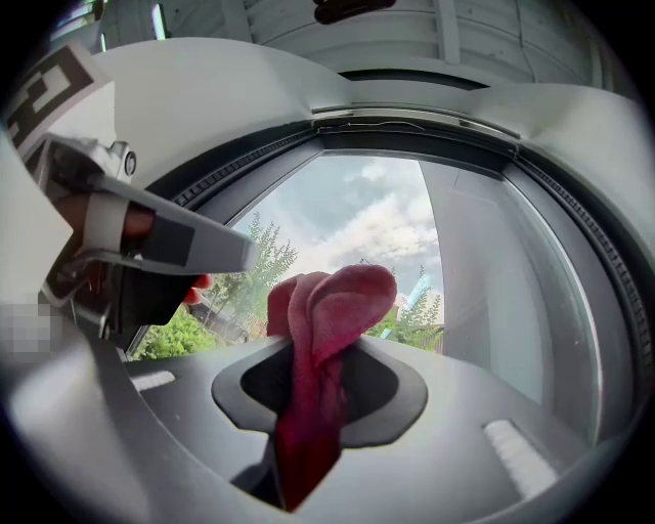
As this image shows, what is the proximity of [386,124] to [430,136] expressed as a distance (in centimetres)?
13.2

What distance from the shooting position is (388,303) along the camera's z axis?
78 millimetres

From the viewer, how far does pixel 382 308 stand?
0.077 meters

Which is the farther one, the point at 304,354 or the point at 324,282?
the point at 324,282

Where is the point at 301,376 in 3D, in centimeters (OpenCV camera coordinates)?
(-1.5, 6.7, 7.6)

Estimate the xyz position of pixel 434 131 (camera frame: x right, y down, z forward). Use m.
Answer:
(0.302, -0.359, 0.308)

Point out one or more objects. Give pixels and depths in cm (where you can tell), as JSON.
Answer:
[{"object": "window glass", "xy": [379, 225]}, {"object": "red cloth", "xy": [325, 337], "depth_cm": 7.6}]

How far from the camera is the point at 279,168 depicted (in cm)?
33.1

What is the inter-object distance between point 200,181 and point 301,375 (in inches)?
11.11

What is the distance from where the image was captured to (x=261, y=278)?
9.554 feet

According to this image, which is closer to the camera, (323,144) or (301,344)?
(301,344)

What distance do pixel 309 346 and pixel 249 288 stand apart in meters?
3.230

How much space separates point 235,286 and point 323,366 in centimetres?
324.9

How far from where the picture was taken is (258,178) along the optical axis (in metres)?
0.284

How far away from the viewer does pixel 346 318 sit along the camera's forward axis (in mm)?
80

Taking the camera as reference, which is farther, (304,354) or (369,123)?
(369,123)

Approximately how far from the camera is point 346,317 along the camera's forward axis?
0.081 meters

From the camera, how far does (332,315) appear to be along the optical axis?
0.272 ft
